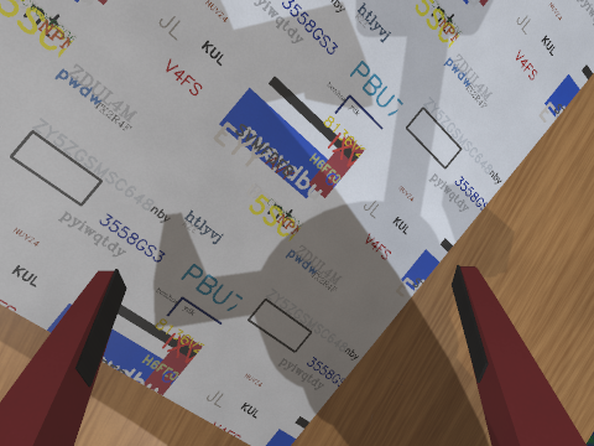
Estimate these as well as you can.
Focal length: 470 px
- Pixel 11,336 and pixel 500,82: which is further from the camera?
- Pixel 500,82
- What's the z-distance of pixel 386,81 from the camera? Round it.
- 20 centimeters
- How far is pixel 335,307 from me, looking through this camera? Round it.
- 21 centimeters
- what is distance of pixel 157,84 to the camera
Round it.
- 18 centimeters
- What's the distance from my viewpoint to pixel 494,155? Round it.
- 22 centimeters
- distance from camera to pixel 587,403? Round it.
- 27 centimeters
